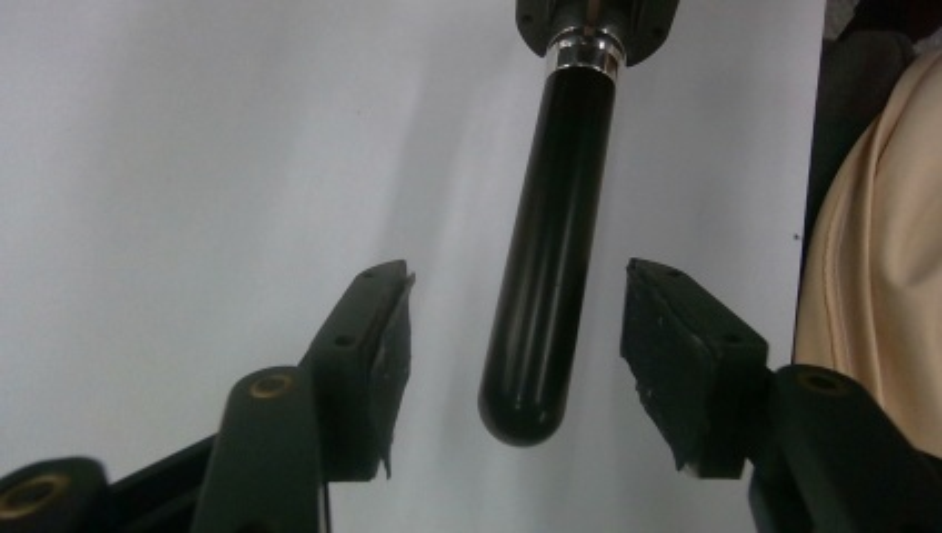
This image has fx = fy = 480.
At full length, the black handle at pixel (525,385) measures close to 8cm.
